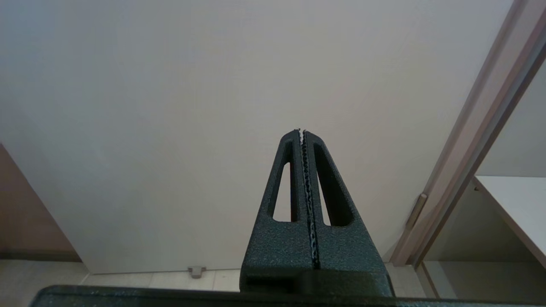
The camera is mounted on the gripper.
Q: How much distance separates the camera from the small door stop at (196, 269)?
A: 32.9 in or so.
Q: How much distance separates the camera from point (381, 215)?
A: 28.6 in or so.
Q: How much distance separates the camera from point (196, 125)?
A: 21.4 in or so.
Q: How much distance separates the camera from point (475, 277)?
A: 30.6 in or so.
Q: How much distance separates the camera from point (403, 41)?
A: 17.9 in or so.
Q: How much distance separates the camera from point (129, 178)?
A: 24.5 in or so.
